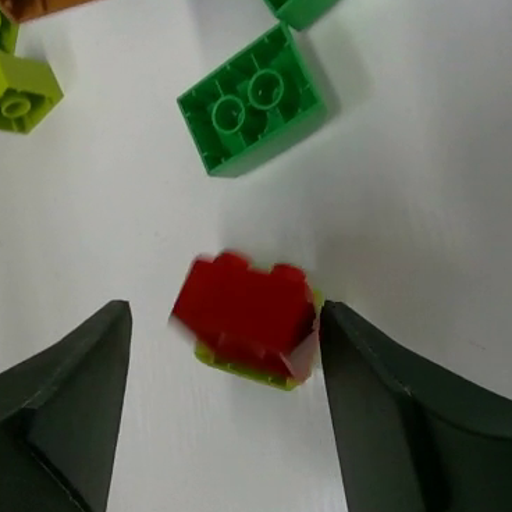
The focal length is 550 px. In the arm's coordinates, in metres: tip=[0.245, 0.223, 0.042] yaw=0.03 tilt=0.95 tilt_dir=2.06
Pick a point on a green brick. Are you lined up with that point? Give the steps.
Green brick: pixel (256, 105)
Spot straight below the gripper: (308, 290)
Gap right in the picture: about -0.009 m
Gap up in the picture: about 0.063 m
Picture right, in the arm's axes = (cos(yaw), sin(yaw)) = (cos(0.03), sin(0.03)) = (1.000, 0.030)
Picture up, in the arm's axes = (-sin(yaw), cos(yaw)) = (-0.030, 1.000)
Move = gap right * picture right + gap up * picture up = -0.009 * (1.000, 0.030) + 0.063 * (-0.030, 1.000) = (-0.011, 0.063) m
Goal = tip + move = (0.245, 0.223) + (-0.011, 0.063) = (0.234, 0.286) m
Distance to move = sqrt((-0.011)^2 + 0.063^2) = 0.064 m
Lined up (within 0.02 m)? 0.064 >= 0.02, so no
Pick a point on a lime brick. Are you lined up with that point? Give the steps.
Lime brick: pixel (11, 91)
Spot straight below the gripper: (308, 290)
Gap right in the picture: about -0.134 m
Gap up in the picture: about 0.084 m
Picture right, in the arm's axes = (cos(yaw), sin(yaw)) = (cos(0.03), sin(0.03)) = (1.000, 0.030)
Picture up, in the arm's axes = (-sin(yaw), cos(yaw)) = (-0.030, 1.000)
Move = gap right * picture right + gap up * picture up = -0.134 * (1.000, 0.030) + 0.084 * (-0.030, 1.000) = (-0.137, 0.080) m
Goal = tip + move = (0.245, 0.223) + (-0.137, 0.080) = (0.108, 0.303) m
Distance to move = sqrt((-0.137)^2 + 0.080^2) = 0.159 m
Lined up (within 0.02 m)? 0.159 >= 0.02, so no
